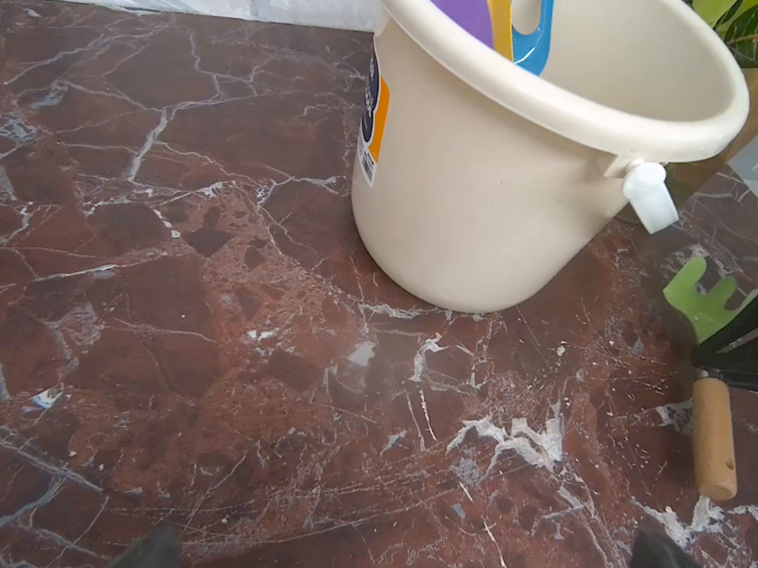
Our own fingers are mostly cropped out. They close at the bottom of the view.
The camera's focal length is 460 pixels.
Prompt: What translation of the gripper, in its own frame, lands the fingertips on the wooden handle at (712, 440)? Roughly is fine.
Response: It's 0.21 meters to the right, 0.13 meters down and 0.17 meters forward in the gripper's frame.

